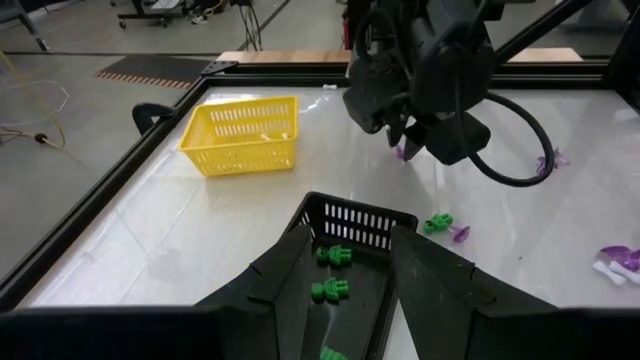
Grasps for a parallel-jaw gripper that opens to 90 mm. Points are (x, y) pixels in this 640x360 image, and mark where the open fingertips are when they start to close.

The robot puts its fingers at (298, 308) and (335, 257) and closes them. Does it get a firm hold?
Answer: No

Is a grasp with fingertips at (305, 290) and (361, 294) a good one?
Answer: Yes

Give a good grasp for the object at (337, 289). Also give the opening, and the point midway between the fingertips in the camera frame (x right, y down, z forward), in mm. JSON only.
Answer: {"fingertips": [[329, 311], [337, 271]], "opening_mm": 40, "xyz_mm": [10, 101, 302]}

